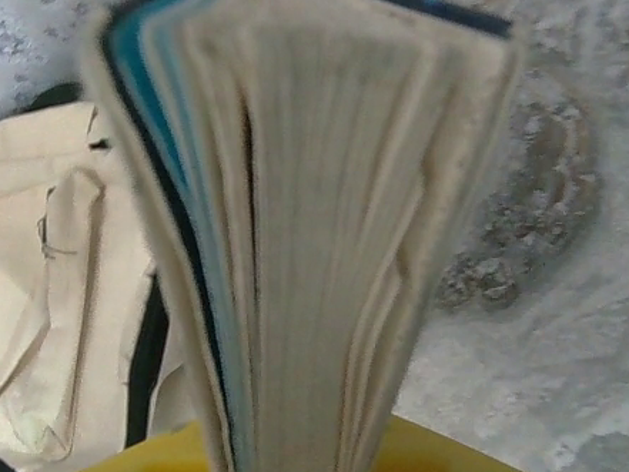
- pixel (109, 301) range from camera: 42.3 cm
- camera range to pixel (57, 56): 51.5 cm
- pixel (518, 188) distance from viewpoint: 27.3 cm
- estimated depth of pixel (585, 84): 26.3 cm
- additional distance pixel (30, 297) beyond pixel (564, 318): 21.4 cm
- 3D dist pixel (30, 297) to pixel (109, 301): 9.4 cm
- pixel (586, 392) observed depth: 24.0 cm
